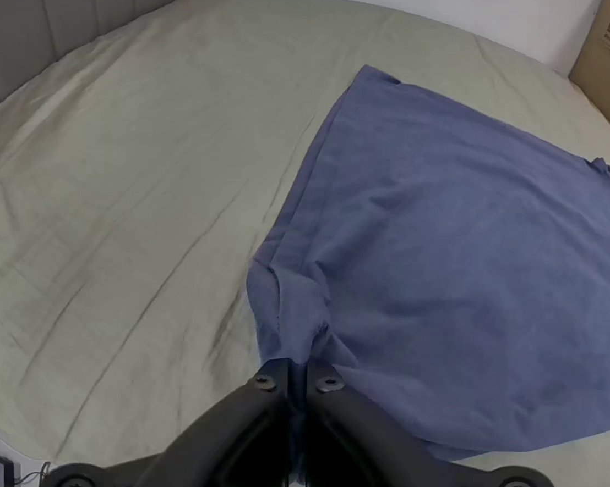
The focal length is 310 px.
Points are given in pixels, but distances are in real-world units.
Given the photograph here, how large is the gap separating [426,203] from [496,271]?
0.279 ft

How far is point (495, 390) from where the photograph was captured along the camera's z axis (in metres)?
0.170

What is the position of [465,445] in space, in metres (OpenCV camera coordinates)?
(0.097, 0.123, 0.147)

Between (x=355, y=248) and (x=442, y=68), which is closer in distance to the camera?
(x=355, y=248)

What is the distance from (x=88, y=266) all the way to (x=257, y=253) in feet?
0.422

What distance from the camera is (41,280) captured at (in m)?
0.180

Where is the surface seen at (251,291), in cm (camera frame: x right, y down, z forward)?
(-3.4, 3.1, 19.4)

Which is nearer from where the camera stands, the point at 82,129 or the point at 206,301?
the point at 206,301

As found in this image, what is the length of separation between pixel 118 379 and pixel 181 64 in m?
0.429

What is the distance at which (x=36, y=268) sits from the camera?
0.606 feet

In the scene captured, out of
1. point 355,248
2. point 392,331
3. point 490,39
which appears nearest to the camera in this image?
point 392,331

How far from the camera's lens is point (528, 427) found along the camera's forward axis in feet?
0.503

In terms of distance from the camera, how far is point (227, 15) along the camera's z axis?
1.868 ft

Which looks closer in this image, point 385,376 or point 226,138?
point 385,376

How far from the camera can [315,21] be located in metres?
0.575

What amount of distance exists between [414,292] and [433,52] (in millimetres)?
591

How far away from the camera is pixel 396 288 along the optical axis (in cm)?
20.9

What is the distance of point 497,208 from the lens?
0.270 m

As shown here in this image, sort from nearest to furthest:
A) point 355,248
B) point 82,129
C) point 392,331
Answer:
point 392,331 → point 355,248 → point 82,129

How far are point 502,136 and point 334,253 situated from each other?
0.336 m

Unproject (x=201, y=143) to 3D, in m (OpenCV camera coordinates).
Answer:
(-0.102, -0.099, 0.286)

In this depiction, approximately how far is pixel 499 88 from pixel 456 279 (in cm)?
51.2

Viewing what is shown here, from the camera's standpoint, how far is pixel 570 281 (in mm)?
225
